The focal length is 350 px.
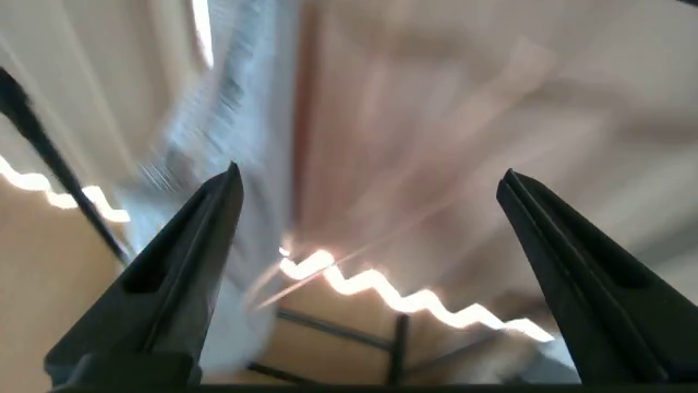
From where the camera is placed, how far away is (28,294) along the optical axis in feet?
3.219

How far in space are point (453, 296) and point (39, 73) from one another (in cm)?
112.7

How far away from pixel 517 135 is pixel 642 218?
29.0 cm

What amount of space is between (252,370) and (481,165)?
844 millimetres

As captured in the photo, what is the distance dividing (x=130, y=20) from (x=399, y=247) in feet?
2.320

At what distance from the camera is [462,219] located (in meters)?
0.726

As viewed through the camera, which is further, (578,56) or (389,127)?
(389,127)

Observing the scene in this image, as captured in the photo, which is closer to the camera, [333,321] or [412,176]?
[412,176]

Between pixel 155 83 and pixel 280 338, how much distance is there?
0.769 metres

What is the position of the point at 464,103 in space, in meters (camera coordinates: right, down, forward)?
(0.167, -0.136, 0.509)

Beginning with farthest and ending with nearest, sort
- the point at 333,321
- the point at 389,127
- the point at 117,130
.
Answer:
the point at 333,321 → the point at 117,130 → the point at 389,127

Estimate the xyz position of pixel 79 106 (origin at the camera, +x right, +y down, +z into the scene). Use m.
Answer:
(-0.571, -0.193, 0.737)

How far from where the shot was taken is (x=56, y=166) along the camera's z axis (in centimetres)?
61.1

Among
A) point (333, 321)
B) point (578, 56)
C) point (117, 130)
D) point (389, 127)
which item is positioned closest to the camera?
point (578, 56)

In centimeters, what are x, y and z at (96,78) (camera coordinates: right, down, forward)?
(-47.9, -22.7, 66.1)

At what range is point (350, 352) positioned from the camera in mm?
1068

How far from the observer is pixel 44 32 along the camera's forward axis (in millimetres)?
594

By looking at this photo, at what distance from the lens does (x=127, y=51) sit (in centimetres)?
60.2

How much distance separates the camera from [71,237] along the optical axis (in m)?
1.076

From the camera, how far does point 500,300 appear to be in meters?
1.009

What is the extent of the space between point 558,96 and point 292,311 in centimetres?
91.2

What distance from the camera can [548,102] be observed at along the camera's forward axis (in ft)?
1.548
